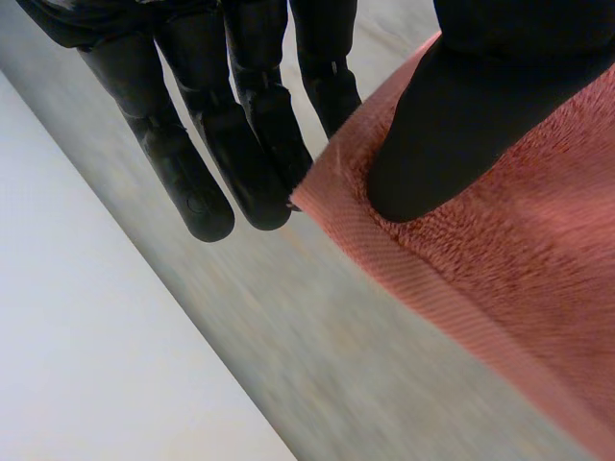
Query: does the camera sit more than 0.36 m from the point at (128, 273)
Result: Yes.
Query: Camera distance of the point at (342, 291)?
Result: 0.577 m.
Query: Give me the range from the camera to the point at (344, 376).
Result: 0.557 m.
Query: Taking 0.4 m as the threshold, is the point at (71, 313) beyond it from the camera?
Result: Yes.
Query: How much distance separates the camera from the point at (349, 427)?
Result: 0.543 m.
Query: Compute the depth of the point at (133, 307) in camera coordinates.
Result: 0.582 m.
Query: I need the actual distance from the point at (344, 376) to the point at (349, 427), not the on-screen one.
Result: 0.072 m.
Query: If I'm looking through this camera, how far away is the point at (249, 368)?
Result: 0.599 m.
